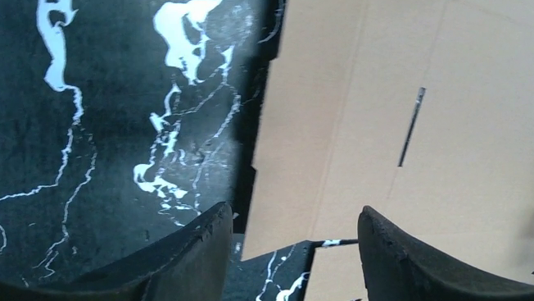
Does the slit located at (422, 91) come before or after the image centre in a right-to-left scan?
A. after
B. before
B
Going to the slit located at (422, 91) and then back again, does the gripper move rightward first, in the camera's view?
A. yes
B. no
A
